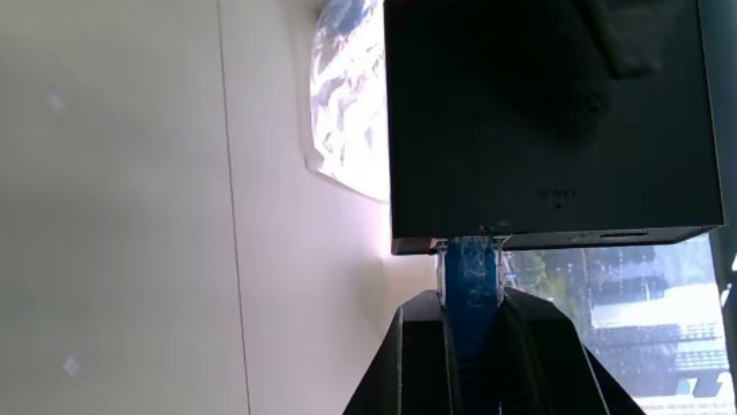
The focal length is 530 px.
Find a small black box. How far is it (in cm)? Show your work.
Pixel: (519, 139)
Edges: (390, 125), (710, 111)
Size in the image = sqrt((710 - 390)^2 + (125 - 111)^2) = 320 px
True size ≈ 5.0 cm
Depth = focal length * true size / size in the image = 530 * 5.0 / 320 = 8.3 cm
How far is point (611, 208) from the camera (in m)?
0.084
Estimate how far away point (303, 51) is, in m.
0.393
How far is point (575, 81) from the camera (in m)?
0.084
